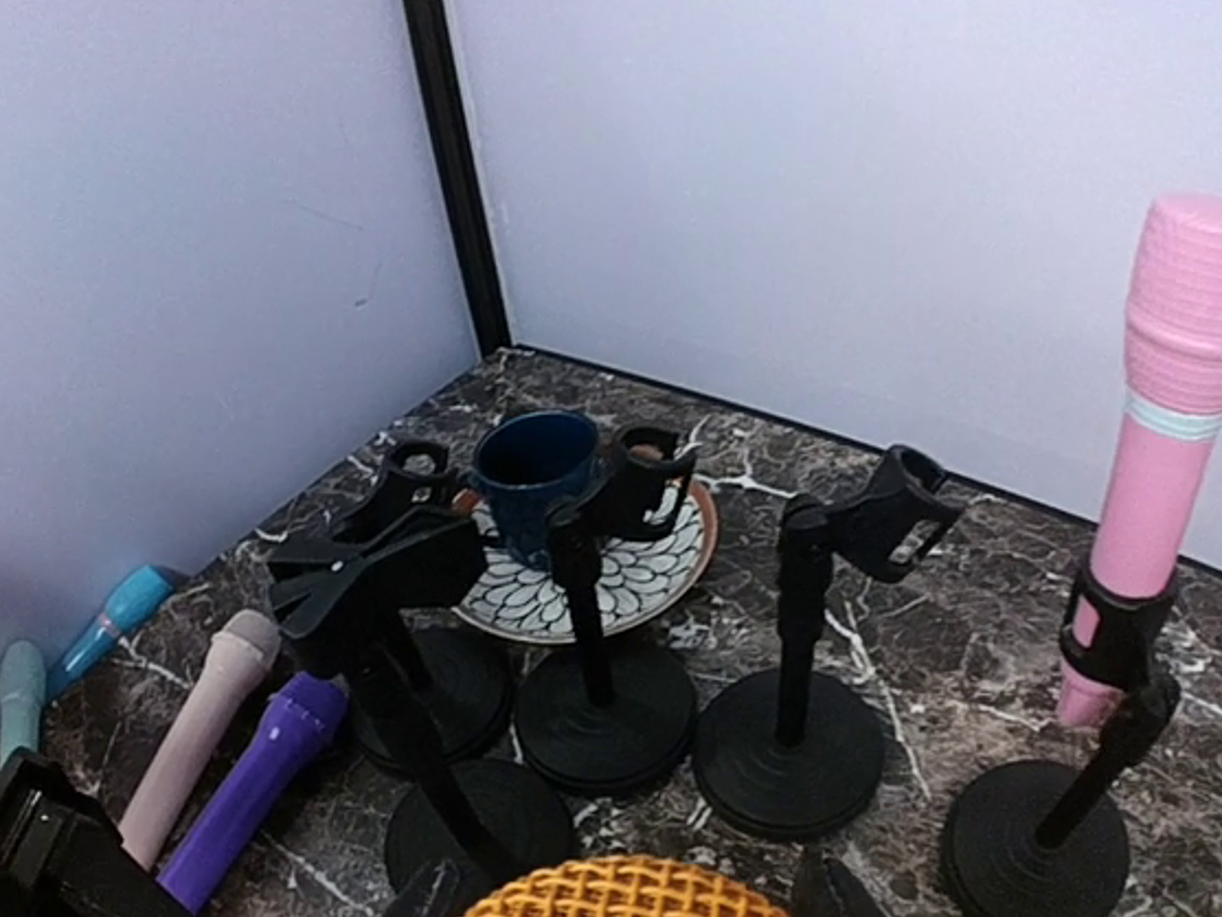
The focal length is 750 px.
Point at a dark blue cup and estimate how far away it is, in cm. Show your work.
Pixel: (534, 459)
Edges: (500, 533), (560, 410)
Size in the image = √((560 - 500)² + (533 - 410)²) = 137 px
Actual size ≈ 9.8 cm
Depth = focal length · actual size / size in the image = 750 · 9.8 / 137 = 53.6 cm
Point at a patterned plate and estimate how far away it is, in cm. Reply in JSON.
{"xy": [514, 602], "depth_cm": 51.9}
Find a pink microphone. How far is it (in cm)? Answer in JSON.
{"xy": [1198, 273], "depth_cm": 15.6}
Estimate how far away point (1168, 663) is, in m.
0.42
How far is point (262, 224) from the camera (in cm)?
58.8
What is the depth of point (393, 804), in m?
0.41
